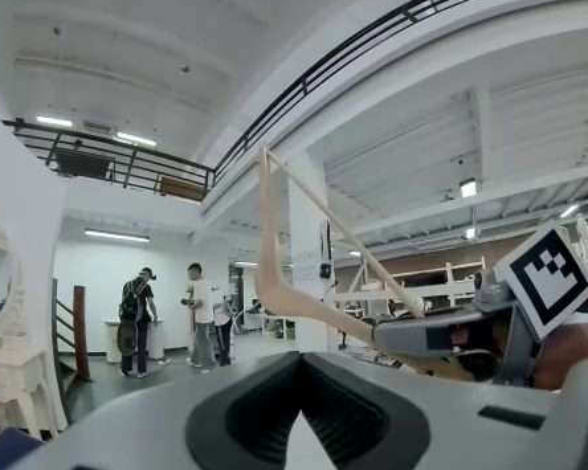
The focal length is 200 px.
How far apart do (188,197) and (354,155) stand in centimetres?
302.1

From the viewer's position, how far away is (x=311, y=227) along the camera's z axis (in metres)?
1.49

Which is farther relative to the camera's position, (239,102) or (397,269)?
(397,269)

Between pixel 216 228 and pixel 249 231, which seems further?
pixel 249 231

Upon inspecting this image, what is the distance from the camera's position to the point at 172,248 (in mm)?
4107

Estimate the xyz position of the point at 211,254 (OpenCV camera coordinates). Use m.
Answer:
(-2.048, 0.465, 4.734)

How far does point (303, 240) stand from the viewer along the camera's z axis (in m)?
1.50

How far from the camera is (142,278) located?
251.2cm

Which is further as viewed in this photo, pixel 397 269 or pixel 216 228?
pixel 397 269

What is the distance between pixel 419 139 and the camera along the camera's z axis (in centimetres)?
183.6

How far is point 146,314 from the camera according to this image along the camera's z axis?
7.989 ft

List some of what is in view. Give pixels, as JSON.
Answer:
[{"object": "hanger", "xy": [309, 302]}]

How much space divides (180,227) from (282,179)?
2.18m

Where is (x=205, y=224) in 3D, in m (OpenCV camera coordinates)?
(-1.511, -0.201, 3.304)

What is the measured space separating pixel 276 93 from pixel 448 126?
3.42 meters

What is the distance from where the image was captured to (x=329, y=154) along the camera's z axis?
1780 millimetres

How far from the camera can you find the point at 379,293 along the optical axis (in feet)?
3.77

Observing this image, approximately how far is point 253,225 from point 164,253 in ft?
6.81
